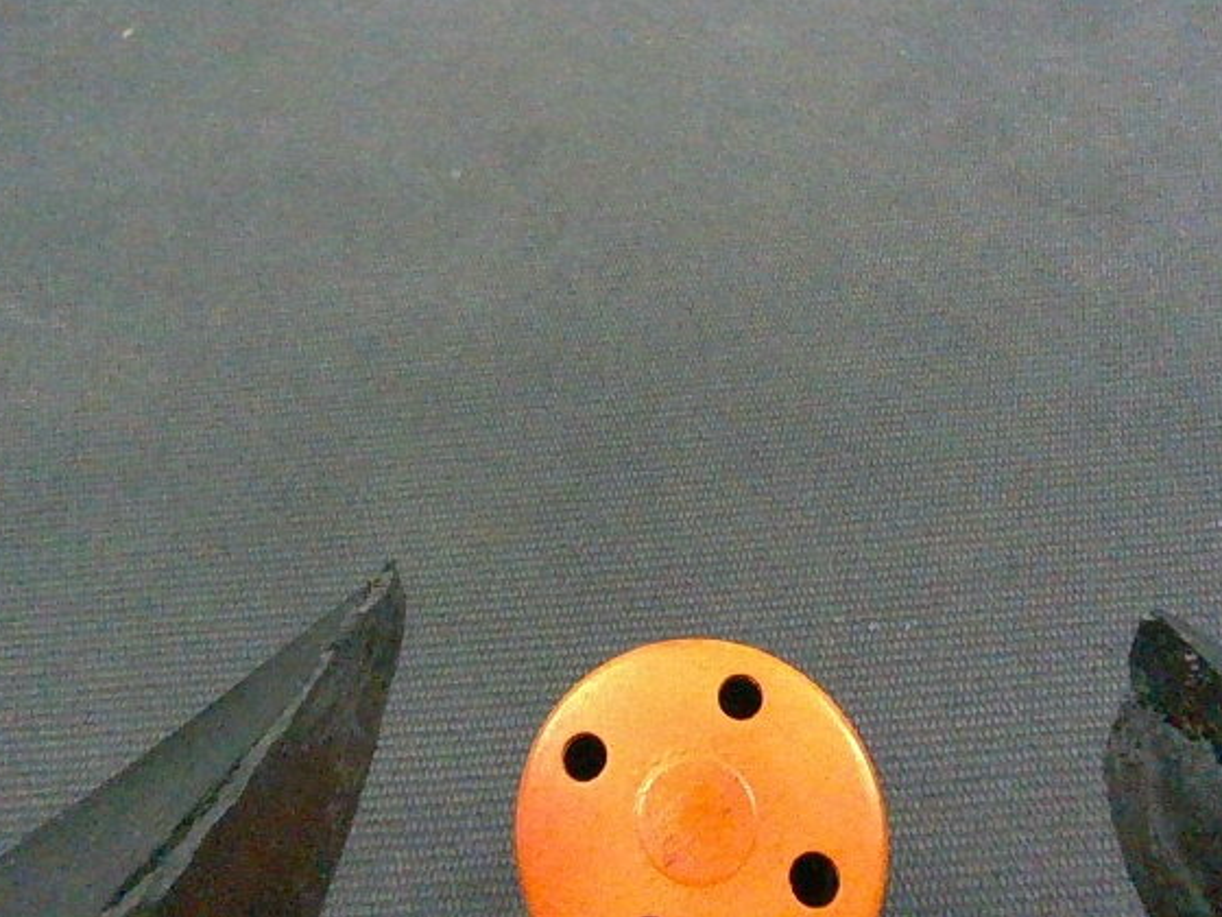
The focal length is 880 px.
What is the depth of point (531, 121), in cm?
31.8
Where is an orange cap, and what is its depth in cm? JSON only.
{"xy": [699, 791], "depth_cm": 10.8}
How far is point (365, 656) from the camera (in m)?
0.089
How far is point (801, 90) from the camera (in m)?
0.318
